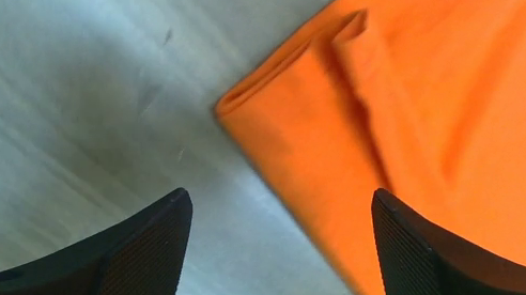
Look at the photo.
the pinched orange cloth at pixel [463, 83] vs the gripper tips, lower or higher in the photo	Higher
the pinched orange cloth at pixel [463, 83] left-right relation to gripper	Right
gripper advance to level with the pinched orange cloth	94 mm
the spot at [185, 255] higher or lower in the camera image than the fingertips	Lower
